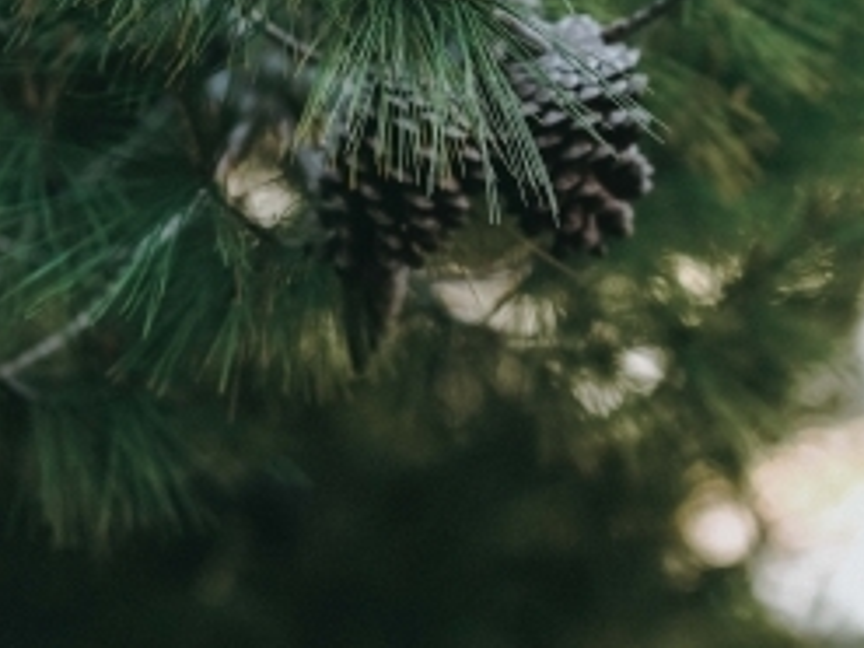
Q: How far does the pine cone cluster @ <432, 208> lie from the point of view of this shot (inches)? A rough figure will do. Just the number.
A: 39
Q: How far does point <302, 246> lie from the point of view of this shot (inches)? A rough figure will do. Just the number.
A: 43
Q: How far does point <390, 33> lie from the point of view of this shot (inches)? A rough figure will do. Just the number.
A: 36
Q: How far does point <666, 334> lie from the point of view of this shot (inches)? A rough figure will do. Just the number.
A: 53
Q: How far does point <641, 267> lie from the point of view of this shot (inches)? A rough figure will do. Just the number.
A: 51
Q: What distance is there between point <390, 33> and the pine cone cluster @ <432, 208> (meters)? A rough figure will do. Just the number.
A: 0.10
